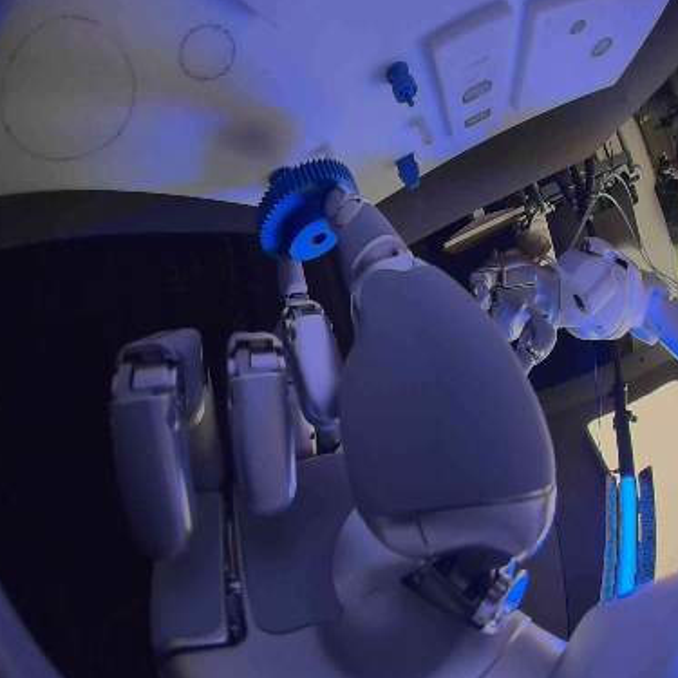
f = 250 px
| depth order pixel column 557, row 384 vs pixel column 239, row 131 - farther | pixel column 557, row 384 |
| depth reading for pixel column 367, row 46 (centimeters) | 8.4 |
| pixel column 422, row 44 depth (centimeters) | 8.7 |
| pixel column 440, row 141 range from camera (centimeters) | 18.9 |
